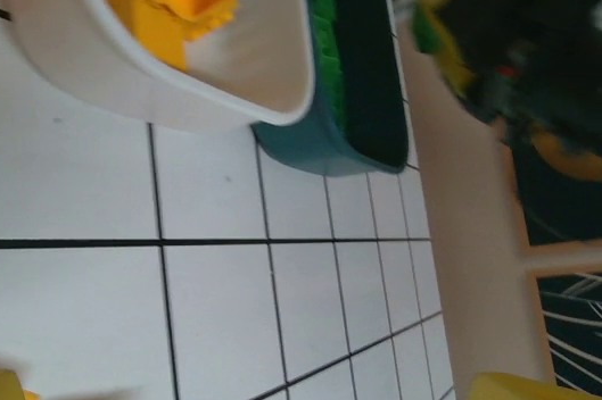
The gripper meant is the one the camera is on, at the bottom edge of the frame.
Operator: what's the forward distance to the white container @ (248, 74) from the fingertips along the gripper's pointing direction
Robot: 9.2 inches.
Operator: What's the fingertip-to-target distance if the target is the teal container @ (372, 142)?
Robot: 13.9 inches.
Operator: How far above or below the gripper's pointing line does the white container @ (248, 74) sit in the in-hand camera?
Robot: Up: 1.3 inches.
